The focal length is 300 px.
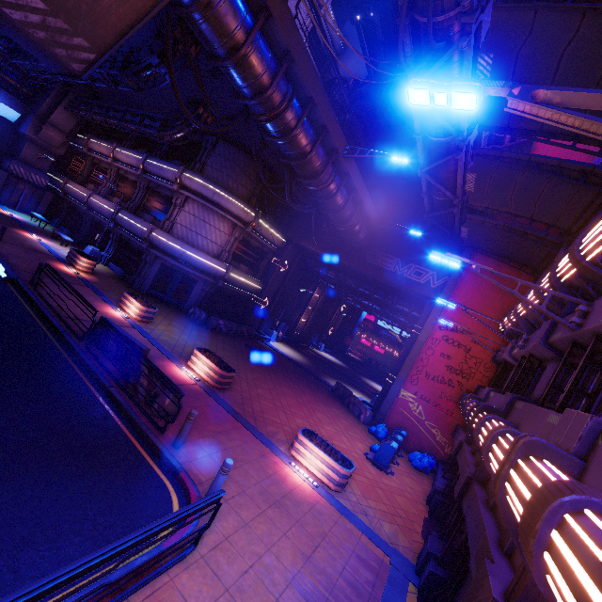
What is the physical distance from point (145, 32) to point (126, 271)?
15.0 m

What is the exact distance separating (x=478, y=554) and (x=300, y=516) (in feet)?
14.3

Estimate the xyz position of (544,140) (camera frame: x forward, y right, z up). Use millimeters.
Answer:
(8703, 7030, 4637)

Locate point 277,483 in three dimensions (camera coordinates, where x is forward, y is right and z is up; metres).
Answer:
(8.70, -0.69, -5.29)

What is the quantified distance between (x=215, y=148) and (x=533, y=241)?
20359 mm

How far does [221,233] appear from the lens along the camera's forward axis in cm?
2233

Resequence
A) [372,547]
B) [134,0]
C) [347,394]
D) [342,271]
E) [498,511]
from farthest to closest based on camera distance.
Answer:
[342,271] → [347,394] → [372,547] → [134,0] → [498,511]

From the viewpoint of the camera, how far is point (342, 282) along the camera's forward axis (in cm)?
2723

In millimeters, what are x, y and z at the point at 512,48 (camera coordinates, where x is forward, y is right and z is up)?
(7129, 5001, 5982)

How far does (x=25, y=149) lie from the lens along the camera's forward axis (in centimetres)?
2664

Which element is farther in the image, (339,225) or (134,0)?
(339,225)

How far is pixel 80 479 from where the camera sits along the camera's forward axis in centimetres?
601

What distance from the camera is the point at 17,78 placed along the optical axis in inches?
1021

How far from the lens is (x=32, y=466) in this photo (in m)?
5.77

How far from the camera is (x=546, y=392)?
648 centimetres

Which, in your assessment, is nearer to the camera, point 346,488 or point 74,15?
point 74,15

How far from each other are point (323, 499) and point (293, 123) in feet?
44.4

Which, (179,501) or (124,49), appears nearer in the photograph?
(179,501)

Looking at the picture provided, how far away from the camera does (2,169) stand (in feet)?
85.0

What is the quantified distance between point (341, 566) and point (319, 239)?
2162 centimetres

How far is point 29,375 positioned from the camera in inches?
318

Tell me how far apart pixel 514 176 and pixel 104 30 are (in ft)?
43.0

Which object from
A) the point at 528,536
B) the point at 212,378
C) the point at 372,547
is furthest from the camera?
the point at 212,378
